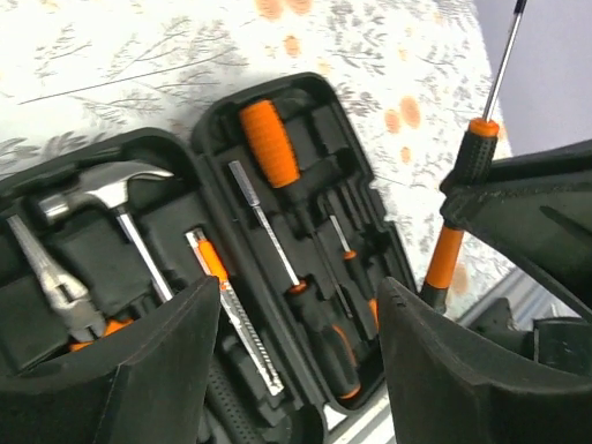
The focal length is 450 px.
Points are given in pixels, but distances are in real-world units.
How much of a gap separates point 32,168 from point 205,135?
10.2 centimetres

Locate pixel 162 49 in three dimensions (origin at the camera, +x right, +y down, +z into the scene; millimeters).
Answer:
(-92, -119, 312)

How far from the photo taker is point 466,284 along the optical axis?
536mm

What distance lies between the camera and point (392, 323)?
0.409 feet

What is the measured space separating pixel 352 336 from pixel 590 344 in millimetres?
231

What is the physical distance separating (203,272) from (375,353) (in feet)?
0.584

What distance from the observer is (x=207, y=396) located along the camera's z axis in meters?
0.276

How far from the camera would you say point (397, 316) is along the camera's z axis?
0.118 meters

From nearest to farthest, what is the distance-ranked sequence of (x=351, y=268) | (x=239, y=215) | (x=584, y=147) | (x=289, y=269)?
(x=584, y=147) → (x=239, y=215) → (x=289, y=269) → (x=351, y=268)

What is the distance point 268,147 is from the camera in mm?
323

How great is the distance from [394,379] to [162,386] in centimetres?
6.4

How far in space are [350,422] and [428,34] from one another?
0.460 m

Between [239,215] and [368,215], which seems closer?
[239,215]

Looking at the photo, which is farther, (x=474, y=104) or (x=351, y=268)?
(x=474, y=104)

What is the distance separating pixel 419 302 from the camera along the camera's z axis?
0.117 metres

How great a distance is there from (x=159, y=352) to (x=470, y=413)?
59 mm

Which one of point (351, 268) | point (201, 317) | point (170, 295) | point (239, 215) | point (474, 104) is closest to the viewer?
point (201, 317)

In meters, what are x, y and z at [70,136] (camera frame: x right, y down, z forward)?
(-0.132, -0.050, 0.265)

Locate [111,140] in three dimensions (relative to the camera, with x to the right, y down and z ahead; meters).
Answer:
(-0.100, -0.044, 0.246)

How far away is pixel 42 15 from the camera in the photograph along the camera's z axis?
0.264 metres

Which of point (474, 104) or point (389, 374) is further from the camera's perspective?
point (474, 104)

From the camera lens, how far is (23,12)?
10.14 inches

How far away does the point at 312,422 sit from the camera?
319mm
